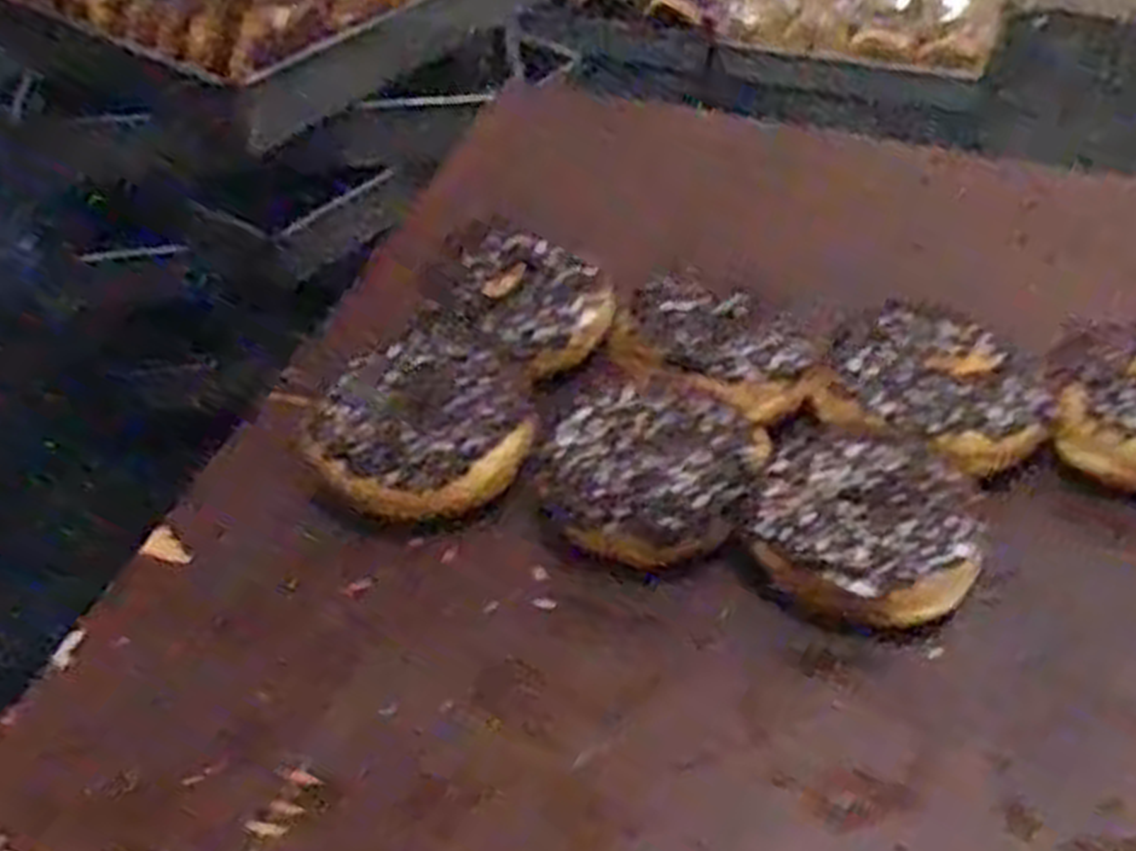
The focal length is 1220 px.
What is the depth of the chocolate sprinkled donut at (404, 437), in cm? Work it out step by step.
Endpoints: (301, 424), (539, 424)
Actual size ≈ 10.2 cm
Size in pixels = 539 - 301 = 238 px
Depth = focal length · actual size / size in pixels = 1220 · 10.2 / 238 = 52.3 cm
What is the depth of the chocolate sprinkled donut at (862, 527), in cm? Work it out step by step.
Endpoints: (740, 529), (986, 529)
Actual size ≈ 9.7 cm
Size in pixels = 986 - 740 = 246 px
Depth = focal length · actual size / size in pixels = 1220 · 9.7 / 246 = 48.1 cm
